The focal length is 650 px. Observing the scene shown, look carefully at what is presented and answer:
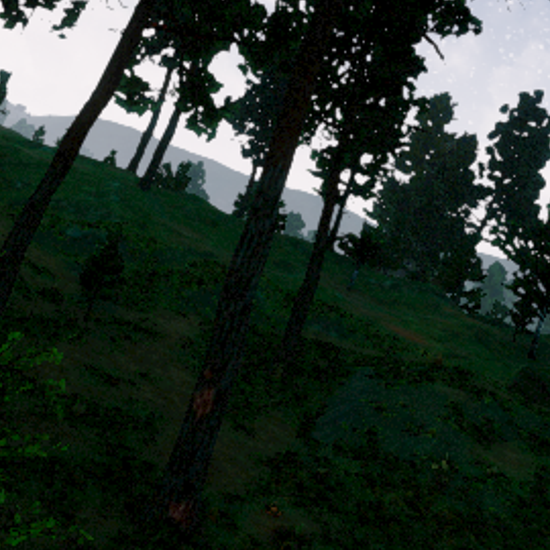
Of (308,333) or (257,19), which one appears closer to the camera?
(257,19)

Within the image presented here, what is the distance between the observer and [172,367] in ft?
81.3

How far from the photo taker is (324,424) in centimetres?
2300

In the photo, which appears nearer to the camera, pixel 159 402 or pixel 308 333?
pixel 159 402

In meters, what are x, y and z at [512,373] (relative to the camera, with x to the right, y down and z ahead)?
(13.11, 5.15, 39.77)

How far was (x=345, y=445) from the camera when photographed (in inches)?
832

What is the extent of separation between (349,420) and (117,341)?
8.83 m

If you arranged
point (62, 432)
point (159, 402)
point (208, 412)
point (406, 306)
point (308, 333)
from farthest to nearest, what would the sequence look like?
point (406, 306) → point (308, 333) → point (159, 402) → point (62, 432) → point (208, 412)

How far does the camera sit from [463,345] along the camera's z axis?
43585 millimetres

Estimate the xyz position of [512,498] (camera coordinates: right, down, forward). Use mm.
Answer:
(5956, 5486, 18751)

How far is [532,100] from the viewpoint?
7393 centimetres

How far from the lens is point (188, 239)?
4243cm

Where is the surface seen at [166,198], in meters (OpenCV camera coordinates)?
(-9.05, -6.37, 52.61)

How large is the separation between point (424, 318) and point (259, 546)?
34.9 m

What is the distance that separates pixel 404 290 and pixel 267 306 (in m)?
23.1

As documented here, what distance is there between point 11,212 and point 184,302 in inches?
446

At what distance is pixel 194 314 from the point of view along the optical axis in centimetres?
3304

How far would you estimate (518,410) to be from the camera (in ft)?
82.7

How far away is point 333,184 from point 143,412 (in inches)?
464

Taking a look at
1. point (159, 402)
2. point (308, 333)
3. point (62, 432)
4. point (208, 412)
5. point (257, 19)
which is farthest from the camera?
point (308, 333)

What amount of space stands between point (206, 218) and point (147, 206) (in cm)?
773

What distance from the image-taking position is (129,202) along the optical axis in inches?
1707

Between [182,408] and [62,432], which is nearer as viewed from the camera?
[62,432]
